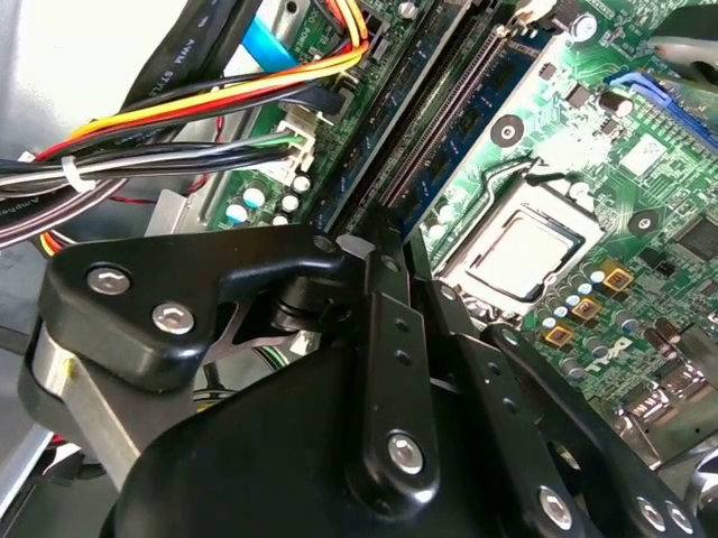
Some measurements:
est. distance the surface at (x=395, y=163) to the surface at (x=182, y=418): 120 millimeters
the surface at (x=644, y=112) distance to camera: 158 millimeters
nearer of the surface at (x=302, y=197) and the surface at (x=635, y=343): The surface at (x=302, y=197)
